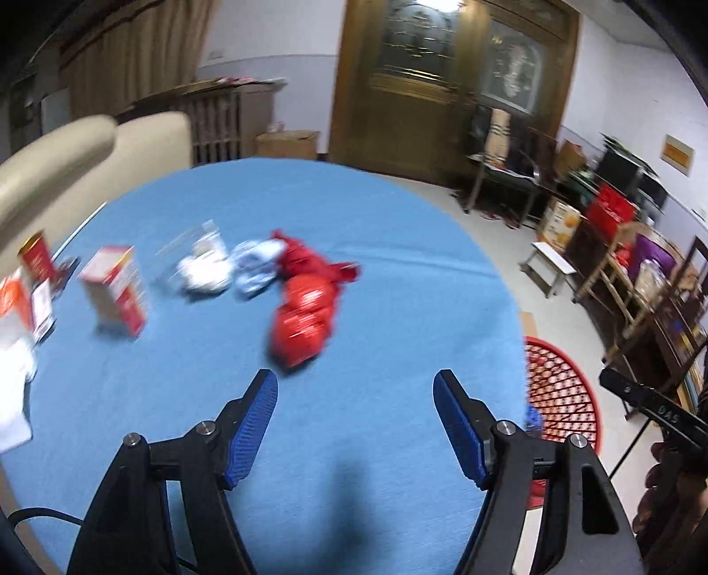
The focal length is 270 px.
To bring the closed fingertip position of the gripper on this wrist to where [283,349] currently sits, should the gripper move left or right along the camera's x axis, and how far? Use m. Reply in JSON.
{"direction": "left", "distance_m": 0.052}

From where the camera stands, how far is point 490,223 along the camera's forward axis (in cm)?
200.9

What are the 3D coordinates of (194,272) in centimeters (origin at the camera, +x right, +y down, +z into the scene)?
(-16.8, -3.4, 25.3)

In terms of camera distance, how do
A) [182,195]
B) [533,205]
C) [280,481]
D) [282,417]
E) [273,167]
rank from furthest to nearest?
[533,205]
[273,167]
[182,195]
[282,417]
[280,481]

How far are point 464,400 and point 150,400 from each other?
0.242 m

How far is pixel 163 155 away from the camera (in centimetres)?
61.8

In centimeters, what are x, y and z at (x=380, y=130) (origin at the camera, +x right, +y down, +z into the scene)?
(26.6, -163.0, 216.7)

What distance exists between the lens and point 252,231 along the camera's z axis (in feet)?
1.226

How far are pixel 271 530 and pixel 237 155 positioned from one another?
2228 mm

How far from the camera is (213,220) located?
0.389 meters

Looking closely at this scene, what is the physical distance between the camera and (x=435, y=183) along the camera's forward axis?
8.137ft

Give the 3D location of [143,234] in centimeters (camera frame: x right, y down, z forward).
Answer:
(-35.6, -11.9, 35.1)

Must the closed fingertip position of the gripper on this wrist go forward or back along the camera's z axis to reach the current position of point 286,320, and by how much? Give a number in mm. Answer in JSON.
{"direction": "forward", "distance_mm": 72}

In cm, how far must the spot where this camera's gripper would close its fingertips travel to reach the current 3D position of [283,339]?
8.7

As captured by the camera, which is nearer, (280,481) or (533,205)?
(280,481)

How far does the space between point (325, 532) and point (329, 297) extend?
0.609 ft

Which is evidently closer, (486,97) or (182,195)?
(182,195)

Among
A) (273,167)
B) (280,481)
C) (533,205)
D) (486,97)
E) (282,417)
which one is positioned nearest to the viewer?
(280,481)

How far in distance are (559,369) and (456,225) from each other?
1.032ft

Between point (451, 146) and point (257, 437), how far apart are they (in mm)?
2799

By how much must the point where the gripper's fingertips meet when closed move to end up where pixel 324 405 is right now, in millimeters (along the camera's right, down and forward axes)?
(-22, 46, 76)

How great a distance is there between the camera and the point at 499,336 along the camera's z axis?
278 millimetres

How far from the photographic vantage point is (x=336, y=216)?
0.425 m

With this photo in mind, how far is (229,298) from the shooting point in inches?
10.85

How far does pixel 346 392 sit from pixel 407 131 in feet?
8.586

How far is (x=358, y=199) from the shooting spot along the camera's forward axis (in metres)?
0.486

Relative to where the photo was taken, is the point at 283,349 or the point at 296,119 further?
the point at 296,119
